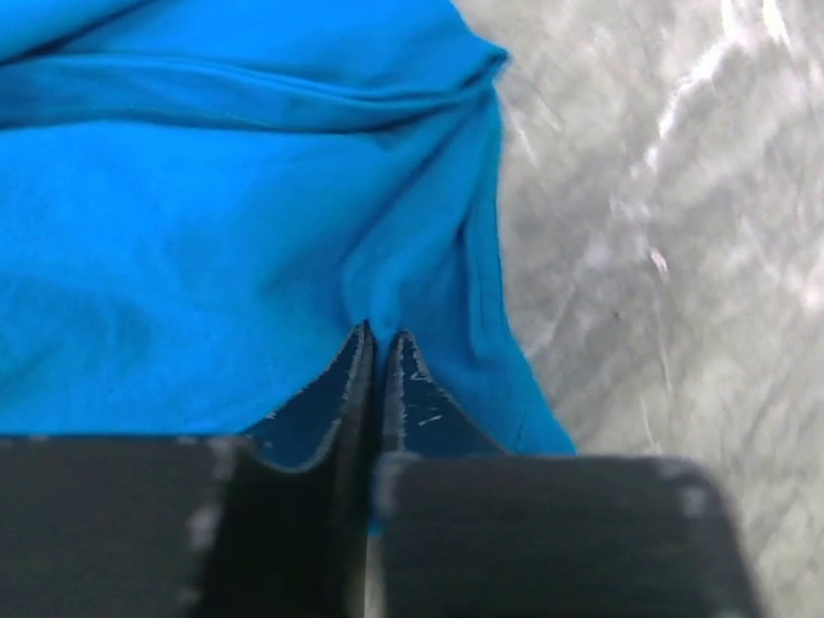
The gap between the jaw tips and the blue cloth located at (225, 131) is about 0.07 metres.
